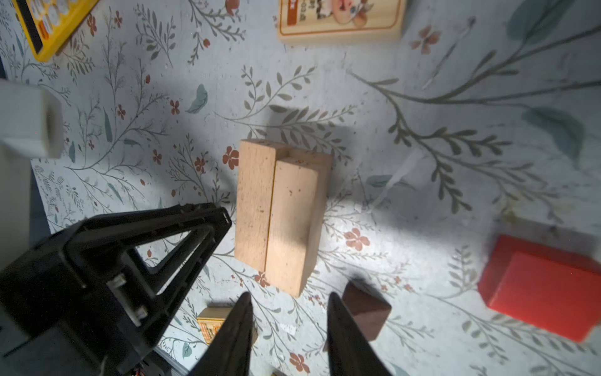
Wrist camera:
Report the depth value at the dark brown wedge at (367, 309). Measure in centimetres. Digits only.
12.5
Tell me how far into the scene the red cube at (540, 286) sits, measured from the camera. Measure in centimetres. Digits only.
8.4
closer one? the point at (353, 73) / the point at (197, 184)
point at (353, 73)
what depth is the point at (218, 162) at
Measure in centimetres. Digits only.
16.9
Distance, the dark brown wedge at (367, 309) to the point at (218, 162), in centimetres? Digits only.
14.2
What depth would a depth sensor at the camera report for the point at (240, 167), in centimetres? Digits only.
12.3
